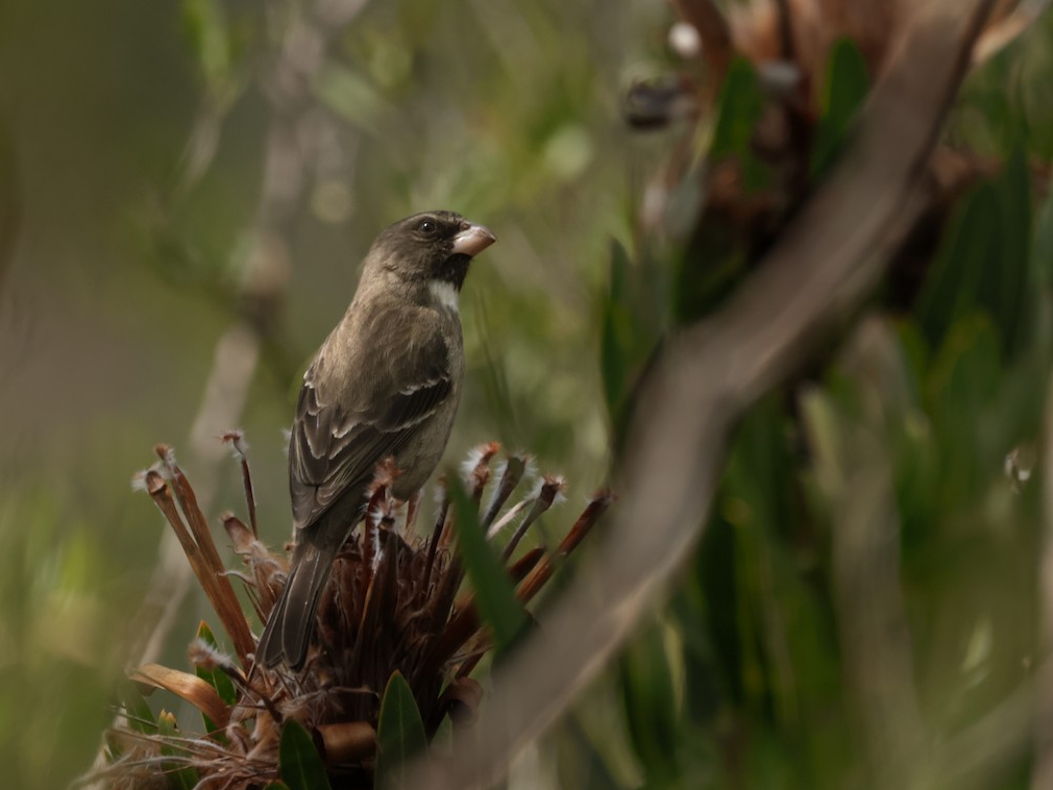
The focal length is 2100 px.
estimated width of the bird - 4 centimeters.
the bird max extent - 14 centimeters.
